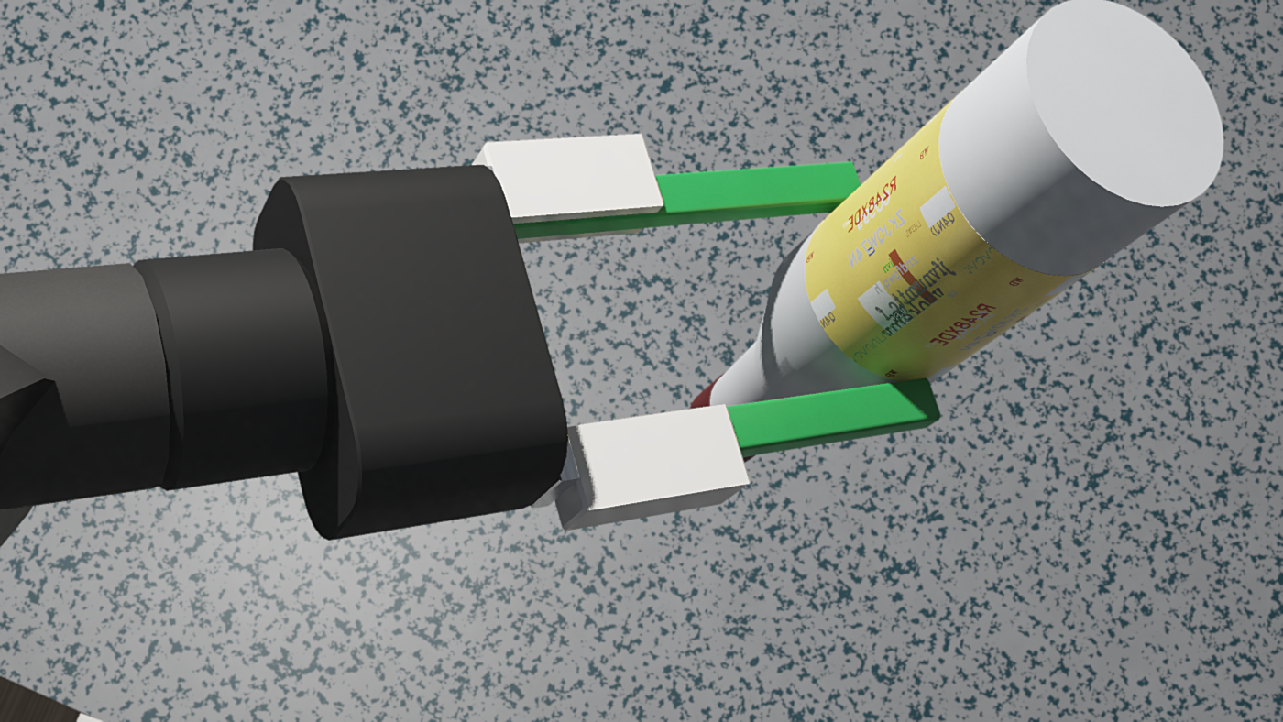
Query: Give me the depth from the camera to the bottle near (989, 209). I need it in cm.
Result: Approximately 45.1 cm
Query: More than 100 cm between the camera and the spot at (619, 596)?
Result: Yes
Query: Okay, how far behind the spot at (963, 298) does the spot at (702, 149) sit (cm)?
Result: Approximately 147.9 cm
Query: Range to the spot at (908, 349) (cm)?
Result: Approximately 50.7 cm
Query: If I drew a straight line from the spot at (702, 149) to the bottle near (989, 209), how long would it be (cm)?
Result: Approximately 152.0 cm
